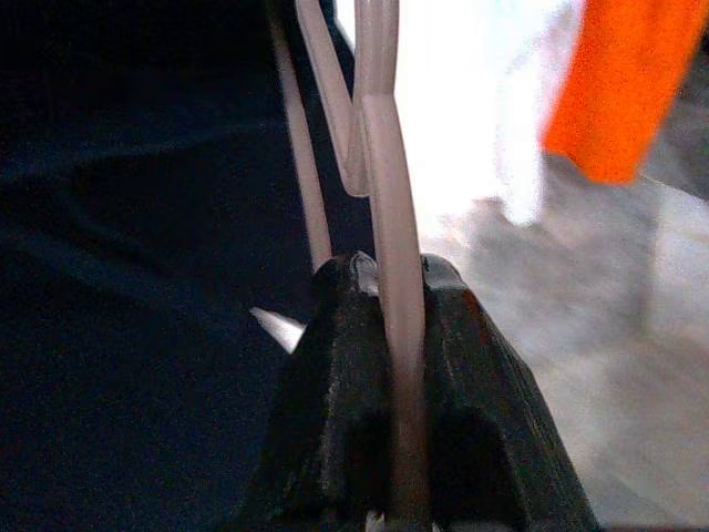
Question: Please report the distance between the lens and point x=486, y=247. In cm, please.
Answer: 86.8 centimetres

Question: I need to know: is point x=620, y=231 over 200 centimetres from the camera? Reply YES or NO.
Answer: NO

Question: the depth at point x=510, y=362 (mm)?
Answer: 64 millimetres

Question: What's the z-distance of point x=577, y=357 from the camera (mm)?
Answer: 737 millimetres

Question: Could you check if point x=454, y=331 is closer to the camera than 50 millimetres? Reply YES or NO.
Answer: NO

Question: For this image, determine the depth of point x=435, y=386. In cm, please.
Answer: 6.1 centimetres

